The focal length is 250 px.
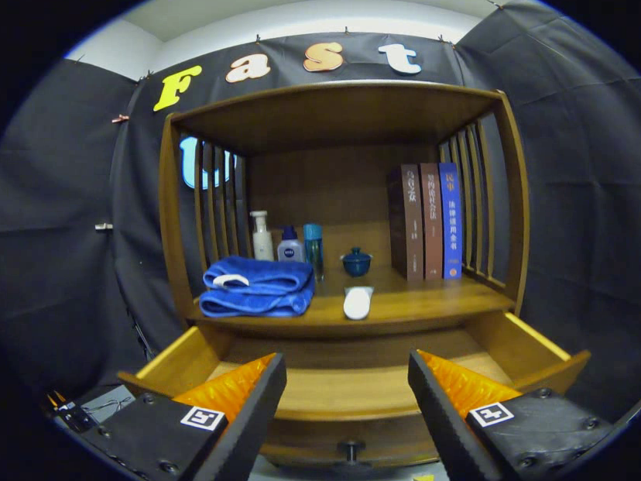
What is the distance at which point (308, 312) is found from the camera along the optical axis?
0.367 metres

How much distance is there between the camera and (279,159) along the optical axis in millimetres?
649

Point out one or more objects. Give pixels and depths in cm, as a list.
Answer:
- open drawer (349, 386): 30.2 cm

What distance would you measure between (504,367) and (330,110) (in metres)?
0.551

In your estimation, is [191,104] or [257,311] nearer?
[257,311]

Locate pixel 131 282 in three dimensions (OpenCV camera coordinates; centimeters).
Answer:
(-95.2, 21.6, 98.5)

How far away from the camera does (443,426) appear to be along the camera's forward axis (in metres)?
0.062

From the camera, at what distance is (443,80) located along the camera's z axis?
891mm

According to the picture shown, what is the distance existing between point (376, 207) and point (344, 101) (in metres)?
0.348

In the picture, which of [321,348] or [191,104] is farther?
[191,104]

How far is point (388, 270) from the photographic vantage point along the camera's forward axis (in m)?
0.582

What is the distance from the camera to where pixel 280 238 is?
663mm

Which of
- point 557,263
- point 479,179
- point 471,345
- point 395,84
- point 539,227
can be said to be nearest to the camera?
point 395,84

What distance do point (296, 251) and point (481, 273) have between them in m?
0.392

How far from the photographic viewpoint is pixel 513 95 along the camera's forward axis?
2.133 feet

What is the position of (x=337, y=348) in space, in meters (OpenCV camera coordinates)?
(0.027, 0.221, 0.414)

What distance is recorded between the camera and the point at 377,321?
0.315 m

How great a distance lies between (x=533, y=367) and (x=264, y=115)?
586mm
